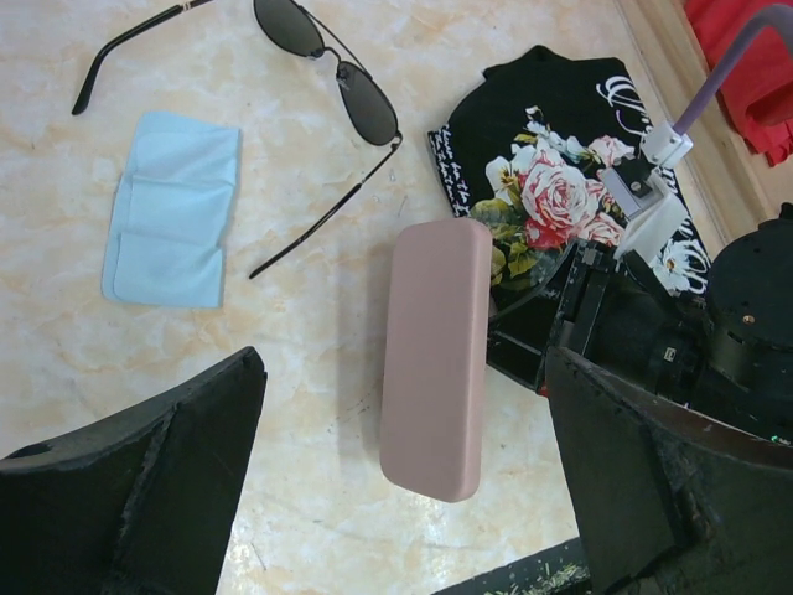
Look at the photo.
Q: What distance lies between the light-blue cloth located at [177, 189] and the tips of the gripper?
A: around 24.1cm
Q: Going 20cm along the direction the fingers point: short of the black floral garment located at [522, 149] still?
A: yes
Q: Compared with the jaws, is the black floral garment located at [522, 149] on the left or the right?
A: right
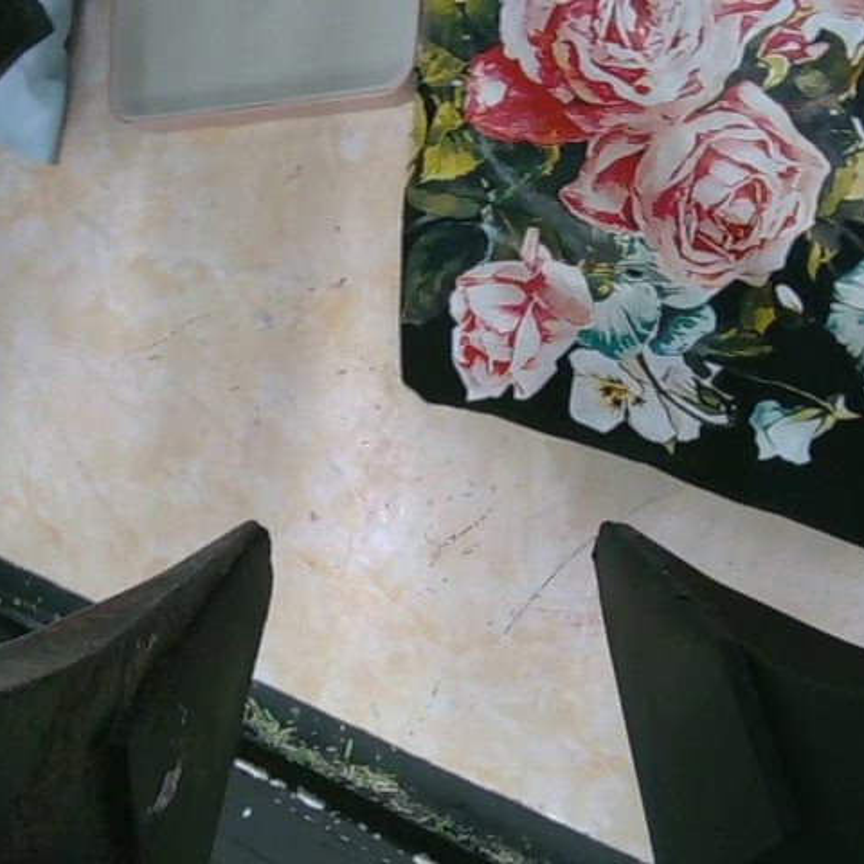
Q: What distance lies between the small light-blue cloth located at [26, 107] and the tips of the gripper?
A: around 35.9cm
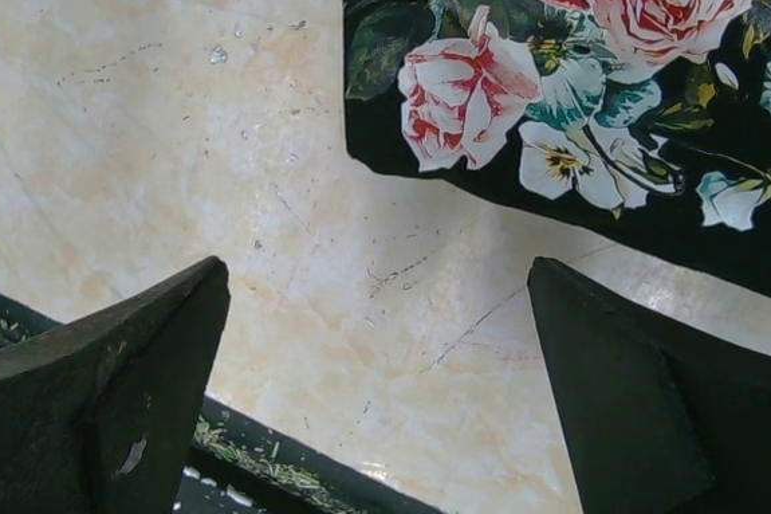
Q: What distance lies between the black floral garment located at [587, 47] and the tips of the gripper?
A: around 10.3cm
